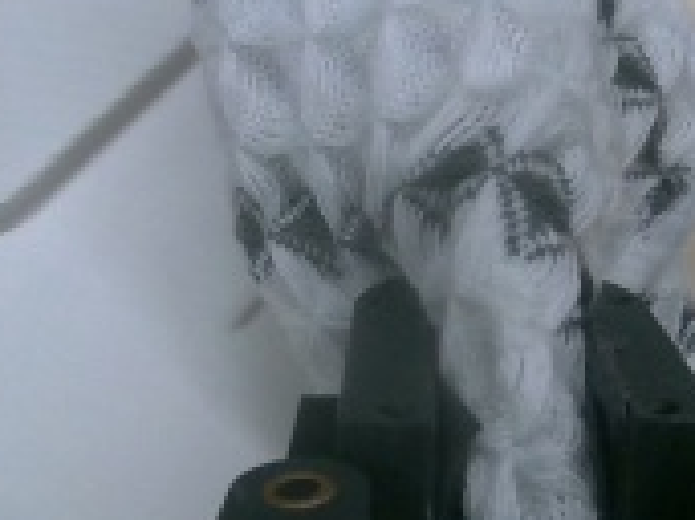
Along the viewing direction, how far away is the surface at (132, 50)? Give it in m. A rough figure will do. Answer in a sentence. Looking through the camera, the surface at (132, 50) is about 0.16 m away.
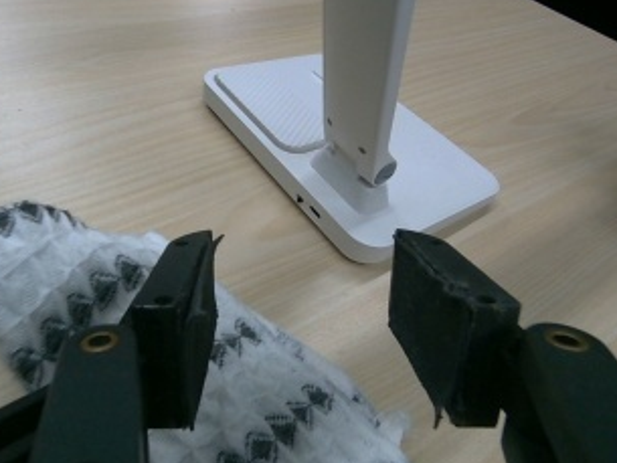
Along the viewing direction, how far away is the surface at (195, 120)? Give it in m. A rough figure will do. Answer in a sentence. Looking through the camera, the surface at (195, 120) is about 0.28 m away.
